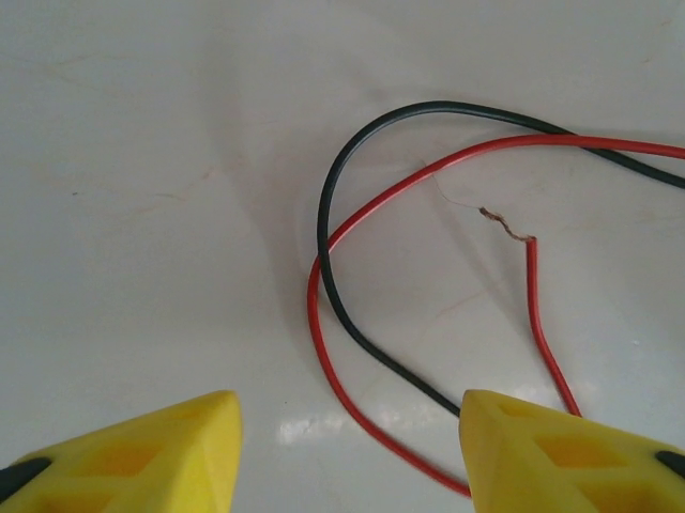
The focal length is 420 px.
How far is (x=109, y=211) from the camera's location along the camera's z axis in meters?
0.130

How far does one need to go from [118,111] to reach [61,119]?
0.017 meters

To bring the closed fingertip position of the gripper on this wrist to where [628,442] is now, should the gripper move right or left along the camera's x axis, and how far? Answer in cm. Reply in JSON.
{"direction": "right", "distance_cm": 4.4}

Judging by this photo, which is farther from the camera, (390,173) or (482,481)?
(390,173)

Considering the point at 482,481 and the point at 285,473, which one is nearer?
the point at 482,481

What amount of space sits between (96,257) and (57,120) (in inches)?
1.69

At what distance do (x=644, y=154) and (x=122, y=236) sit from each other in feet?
0.562

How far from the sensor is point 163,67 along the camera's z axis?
0.127 metres

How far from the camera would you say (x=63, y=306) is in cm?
13.3

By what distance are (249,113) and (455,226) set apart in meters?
0.074

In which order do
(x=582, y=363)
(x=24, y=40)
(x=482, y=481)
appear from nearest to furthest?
(x=482, y=481)
(x=24, y=40)
(x=582, y=363)

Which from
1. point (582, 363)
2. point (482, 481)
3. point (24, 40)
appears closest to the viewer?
point (482, 481)

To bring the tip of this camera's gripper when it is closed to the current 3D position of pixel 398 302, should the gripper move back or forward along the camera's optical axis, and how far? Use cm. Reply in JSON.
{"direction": "forward", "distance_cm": 4.5}

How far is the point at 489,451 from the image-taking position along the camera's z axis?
0.250 ft

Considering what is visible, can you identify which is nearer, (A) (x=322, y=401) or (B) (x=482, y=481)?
(B) (x=482, y=481)

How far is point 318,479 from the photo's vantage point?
5.66 inches

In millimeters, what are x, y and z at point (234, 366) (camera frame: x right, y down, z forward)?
(-36, 36, 138)

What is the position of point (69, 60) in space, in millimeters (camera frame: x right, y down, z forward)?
(-82, -59, 125)

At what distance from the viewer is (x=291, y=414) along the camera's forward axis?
0.141 meters

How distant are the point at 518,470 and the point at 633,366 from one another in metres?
0.110

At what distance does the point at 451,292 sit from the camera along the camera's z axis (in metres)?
0.139

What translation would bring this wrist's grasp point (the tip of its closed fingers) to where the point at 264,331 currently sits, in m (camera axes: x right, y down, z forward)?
(-0.027, -0.010, 0.044)

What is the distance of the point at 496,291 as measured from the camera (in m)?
0.140

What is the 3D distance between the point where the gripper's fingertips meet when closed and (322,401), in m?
0.050

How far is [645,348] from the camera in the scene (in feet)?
0.475

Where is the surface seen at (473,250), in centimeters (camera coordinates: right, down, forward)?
(4.3, -0.2, 13.8)

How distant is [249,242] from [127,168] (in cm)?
4.4
